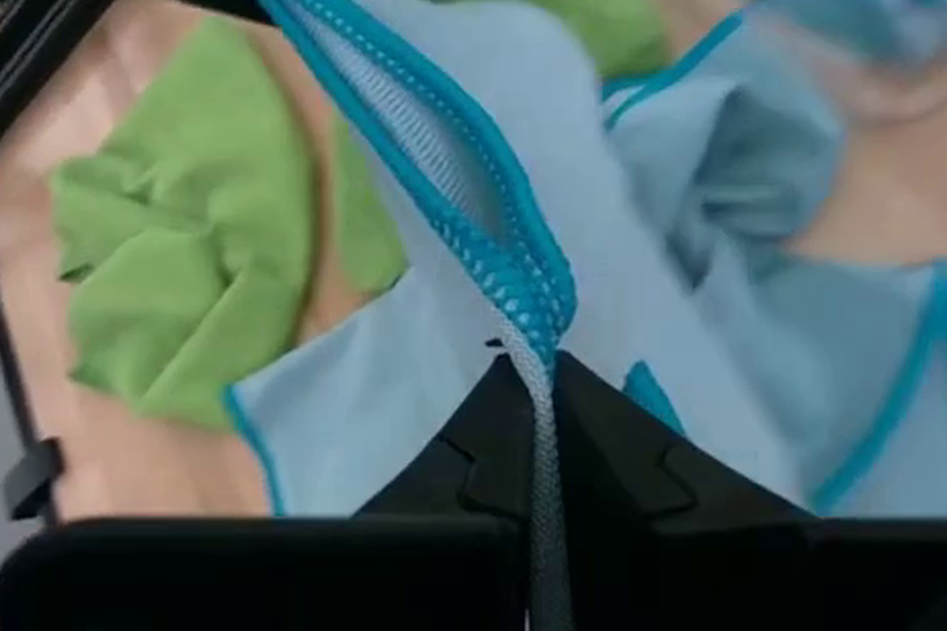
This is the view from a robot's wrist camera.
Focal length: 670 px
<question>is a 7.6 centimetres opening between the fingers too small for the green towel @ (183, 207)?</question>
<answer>yep</answer>
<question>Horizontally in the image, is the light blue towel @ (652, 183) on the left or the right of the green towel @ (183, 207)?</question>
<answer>right</answer>
